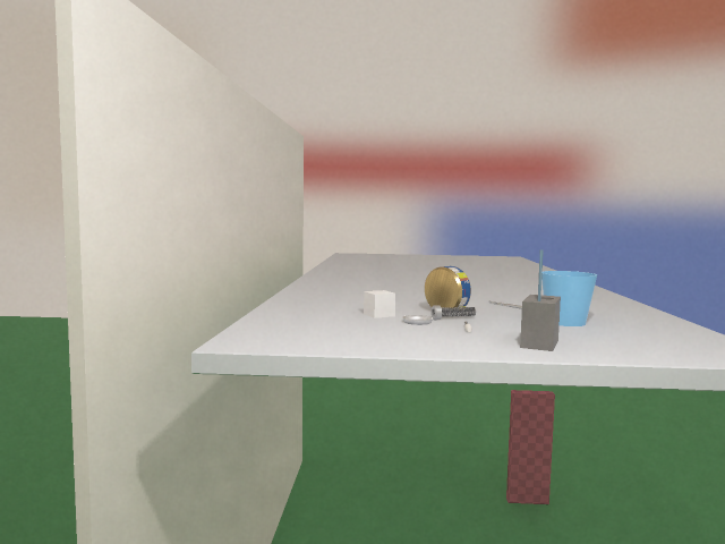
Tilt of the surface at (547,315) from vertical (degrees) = 0
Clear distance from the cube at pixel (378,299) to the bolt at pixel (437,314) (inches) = 2.5
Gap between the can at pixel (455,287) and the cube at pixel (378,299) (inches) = 3.0
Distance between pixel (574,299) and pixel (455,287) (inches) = 7.7
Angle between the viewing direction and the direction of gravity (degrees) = 84
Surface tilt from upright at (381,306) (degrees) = 0
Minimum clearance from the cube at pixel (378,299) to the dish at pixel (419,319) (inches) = 1.4
